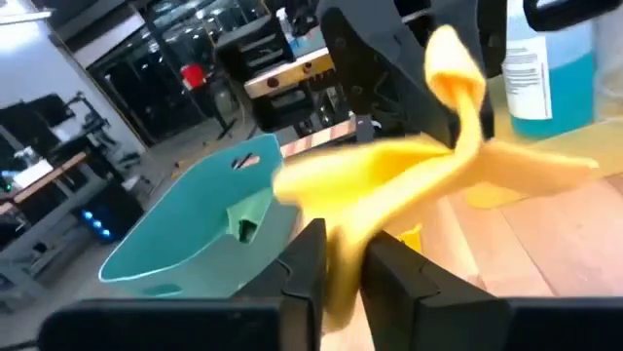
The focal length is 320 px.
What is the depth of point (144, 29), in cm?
453.6
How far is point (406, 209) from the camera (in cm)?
9.0
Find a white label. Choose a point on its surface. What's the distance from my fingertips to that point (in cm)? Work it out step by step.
Where the fingertips would meet: pixel (342, 233), depth ≈ 11.0 cm
White label: pixel (524, 66), depth ≈ 34.8 cm
Ahead = object depth - fingertip depth = 34.8 - 11.0 = 23.8 cm
Right of the fingertips ≈ 22.5 cm
Down from the fingertips ≈ -14.3 cm
Straight-line distance = sqrt(ahead^2 + right^2 + down^2) = sqrt(23.8^2 + 22.5^2 + (-14.3)^2) = 35.7 cm
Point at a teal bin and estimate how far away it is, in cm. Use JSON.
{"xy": [204, 253], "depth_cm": 30.2}
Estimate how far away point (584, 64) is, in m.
0.329
